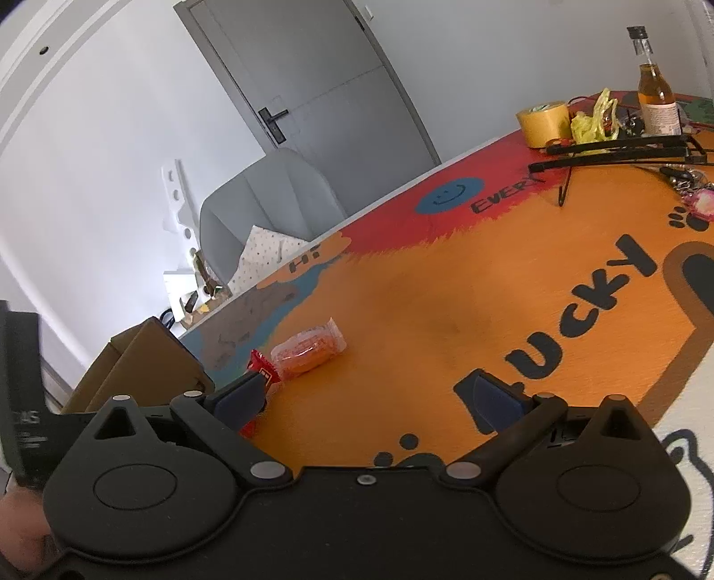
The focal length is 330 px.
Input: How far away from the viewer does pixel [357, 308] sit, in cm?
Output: around 30.2 centimetres
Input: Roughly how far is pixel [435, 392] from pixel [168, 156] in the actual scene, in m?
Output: around 1.965 metres
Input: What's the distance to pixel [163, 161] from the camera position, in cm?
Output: around 152.9 centimetres
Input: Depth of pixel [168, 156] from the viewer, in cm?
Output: around 152.6 centimetres
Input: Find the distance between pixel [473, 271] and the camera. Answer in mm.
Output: around 258 millimetres
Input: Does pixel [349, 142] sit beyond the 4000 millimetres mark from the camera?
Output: no
